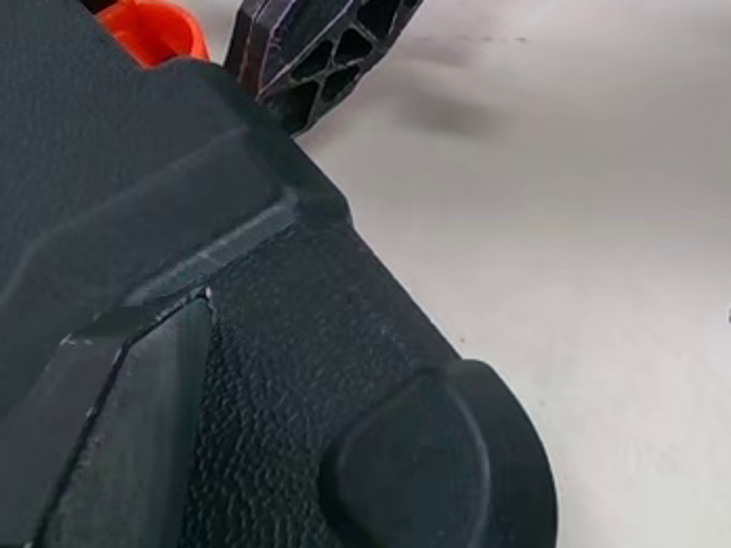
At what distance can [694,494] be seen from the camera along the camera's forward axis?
0.143 meters

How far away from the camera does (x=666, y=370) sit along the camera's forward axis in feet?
0.517

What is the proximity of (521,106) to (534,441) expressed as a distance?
117mm

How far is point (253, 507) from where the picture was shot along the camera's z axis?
0.308 feet

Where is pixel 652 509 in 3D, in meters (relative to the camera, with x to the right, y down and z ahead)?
(0.050, 0.041, 0.142)

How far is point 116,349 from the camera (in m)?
0.081

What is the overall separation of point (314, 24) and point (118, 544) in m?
0.118

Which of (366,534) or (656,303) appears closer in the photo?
(366,534)

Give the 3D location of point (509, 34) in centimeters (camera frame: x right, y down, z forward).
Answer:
(3.7, -6.2, 21.3)

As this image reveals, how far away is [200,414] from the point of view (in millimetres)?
101

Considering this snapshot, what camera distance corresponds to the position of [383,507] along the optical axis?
9.2 cm

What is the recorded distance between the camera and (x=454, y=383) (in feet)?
0.331

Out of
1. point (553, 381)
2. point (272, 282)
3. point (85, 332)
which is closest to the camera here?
point (85, 332)

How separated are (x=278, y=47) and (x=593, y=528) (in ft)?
0.360

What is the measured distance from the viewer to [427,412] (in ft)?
0.323

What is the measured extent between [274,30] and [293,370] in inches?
3.44

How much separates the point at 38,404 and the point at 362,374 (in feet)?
0.132

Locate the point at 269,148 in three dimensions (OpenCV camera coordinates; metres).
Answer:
(-0.014, -0.019, 0.124)

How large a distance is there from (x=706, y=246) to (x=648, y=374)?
1.41 inches

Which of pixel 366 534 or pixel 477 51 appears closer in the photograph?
pixel 366 534

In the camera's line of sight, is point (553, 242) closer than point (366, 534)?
No

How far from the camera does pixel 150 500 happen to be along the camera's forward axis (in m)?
0.083

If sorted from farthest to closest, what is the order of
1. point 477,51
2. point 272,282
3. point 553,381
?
point 477,51, point 553,381, point 272,282
